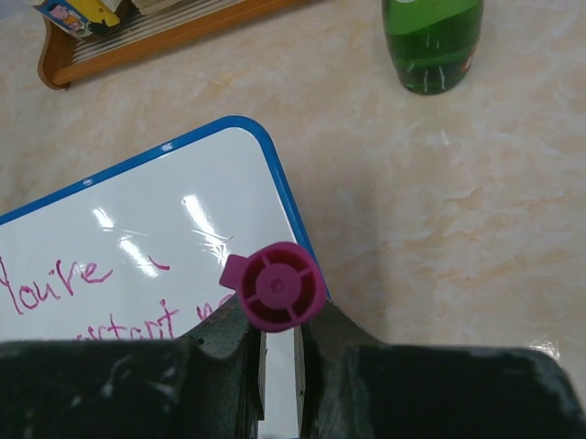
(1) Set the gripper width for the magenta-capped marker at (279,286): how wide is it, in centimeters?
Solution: 1.7
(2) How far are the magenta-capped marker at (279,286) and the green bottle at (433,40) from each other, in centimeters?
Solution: 25.3
